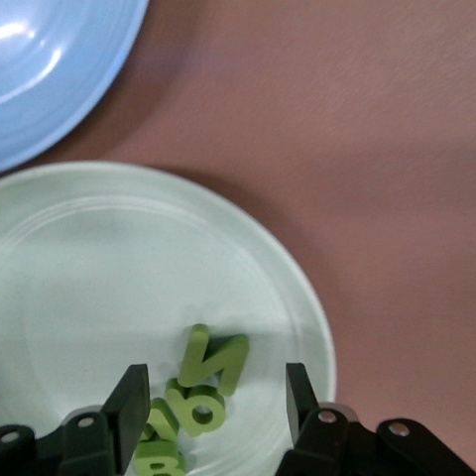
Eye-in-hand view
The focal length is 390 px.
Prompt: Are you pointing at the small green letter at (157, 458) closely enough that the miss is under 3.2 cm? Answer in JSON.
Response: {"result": false}

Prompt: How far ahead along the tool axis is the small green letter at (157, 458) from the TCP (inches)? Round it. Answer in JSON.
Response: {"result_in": 1}

